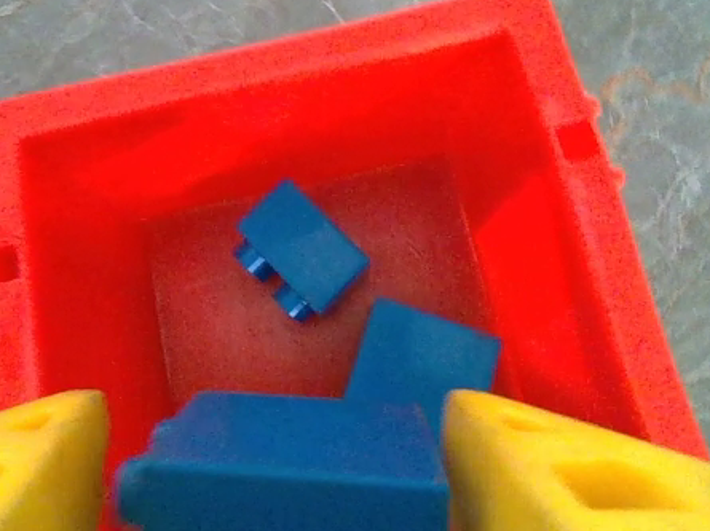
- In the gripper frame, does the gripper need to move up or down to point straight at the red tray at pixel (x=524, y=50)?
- Up
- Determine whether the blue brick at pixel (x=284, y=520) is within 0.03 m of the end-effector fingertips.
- Yes
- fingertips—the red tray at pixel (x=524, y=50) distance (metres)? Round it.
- About 0.08 m
